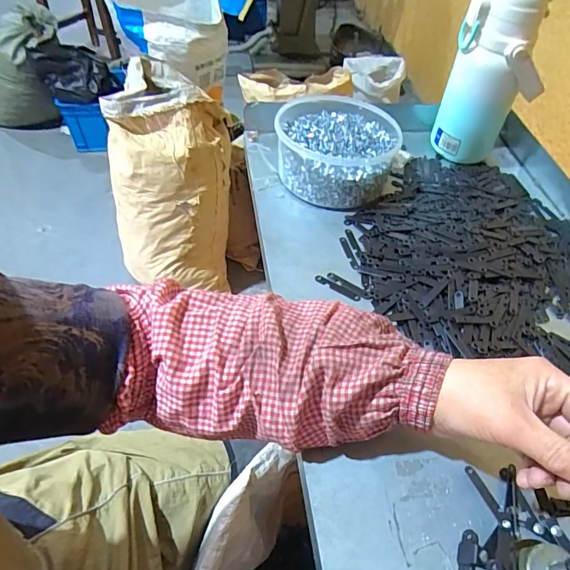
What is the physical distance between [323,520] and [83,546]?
268mm

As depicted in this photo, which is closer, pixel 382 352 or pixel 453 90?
pixel 382 352

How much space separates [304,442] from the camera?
29.2 cm

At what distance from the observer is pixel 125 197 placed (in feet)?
4.028

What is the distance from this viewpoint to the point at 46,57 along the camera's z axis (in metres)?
1.851

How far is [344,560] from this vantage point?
257mm

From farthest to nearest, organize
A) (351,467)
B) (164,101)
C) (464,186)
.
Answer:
(164,101)
(464,186)
(351,467)

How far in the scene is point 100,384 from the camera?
0.940 feet

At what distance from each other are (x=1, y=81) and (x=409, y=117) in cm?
197.1

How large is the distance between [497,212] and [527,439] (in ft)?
1.222

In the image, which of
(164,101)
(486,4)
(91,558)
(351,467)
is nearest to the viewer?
(351,467)

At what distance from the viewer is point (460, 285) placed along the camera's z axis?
0.419 metres

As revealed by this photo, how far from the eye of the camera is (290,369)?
281 mm

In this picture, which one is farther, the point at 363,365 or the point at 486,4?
the point at 486,4

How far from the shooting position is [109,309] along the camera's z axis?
30.1 cm

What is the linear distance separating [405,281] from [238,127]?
131.4 cm

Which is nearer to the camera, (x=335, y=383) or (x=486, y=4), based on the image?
(x=335, y=383)

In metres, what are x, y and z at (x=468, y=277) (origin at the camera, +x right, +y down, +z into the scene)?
(0.195, -0.006, 0.427)

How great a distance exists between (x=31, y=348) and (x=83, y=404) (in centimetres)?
5.1

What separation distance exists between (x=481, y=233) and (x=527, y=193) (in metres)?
0.160

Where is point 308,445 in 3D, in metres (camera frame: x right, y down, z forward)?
(0.018, 0.120, 0.294)

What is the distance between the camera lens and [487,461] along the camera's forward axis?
30.5 centimetres

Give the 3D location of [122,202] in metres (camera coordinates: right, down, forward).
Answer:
(-0.432, -0.210, 1.243)
